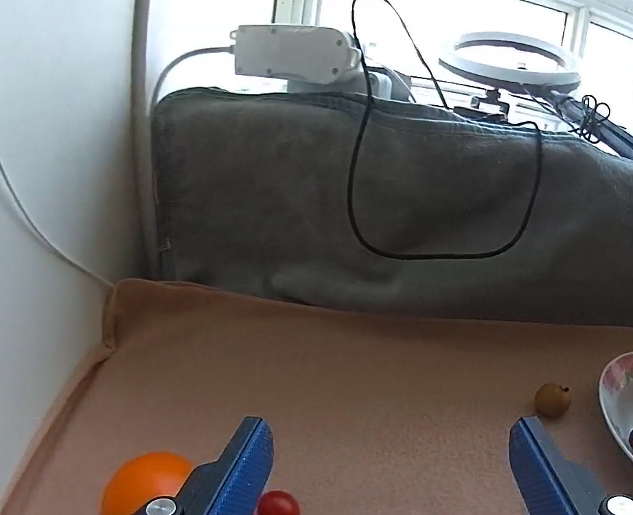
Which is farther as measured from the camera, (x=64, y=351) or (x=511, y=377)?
(x=511, y=377)

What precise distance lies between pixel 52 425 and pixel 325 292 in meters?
0.261

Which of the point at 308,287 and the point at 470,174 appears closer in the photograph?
the point at 470,174

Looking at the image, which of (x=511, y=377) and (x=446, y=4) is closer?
(x=511, y=377)

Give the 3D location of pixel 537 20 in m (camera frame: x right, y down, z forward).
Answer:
(0.548, -0.662, 0.892)

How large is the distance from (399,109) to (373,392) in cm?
21.8

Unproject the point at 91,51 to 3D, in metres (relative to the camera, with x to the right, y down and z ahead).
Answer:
(-0.181, -0.163, 0.268)

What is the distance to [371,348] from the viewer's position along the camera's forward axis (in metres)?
0.356

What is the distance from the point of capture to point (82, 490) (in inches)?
8.45

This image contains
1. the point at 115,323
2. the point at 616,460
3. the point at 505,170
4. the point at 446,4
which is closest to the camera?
the point at 616,460

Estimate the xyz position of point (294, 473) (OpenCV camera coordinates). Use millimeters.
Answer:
(-18, 136, 244)

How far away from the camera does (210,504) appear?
7.3cm

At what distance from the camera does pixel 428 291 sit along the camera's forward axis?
35.8cm

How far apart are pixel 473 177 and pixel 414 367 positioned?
16.5 centimetres

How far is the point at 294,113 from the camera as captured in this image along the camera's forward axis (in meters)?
0.339

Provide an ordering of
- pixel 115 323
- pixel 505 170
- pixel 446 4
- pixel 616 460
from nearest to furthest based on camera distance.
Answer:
pixel 616 460
pixel 505 170
pixel 115 323
pixel 446 4

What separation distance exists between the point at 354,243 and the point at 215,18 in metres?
0.343

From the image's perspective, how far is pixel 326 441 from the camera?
0.268 metres

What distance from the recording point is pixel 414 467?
24.7cm

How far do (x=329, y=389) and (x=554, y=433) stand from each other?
0.594ft

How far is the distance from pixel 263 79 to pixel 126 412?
1.012 ft

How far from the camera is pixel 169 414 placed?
28.3 cm

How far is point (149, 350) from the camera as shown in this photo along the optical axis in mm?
343
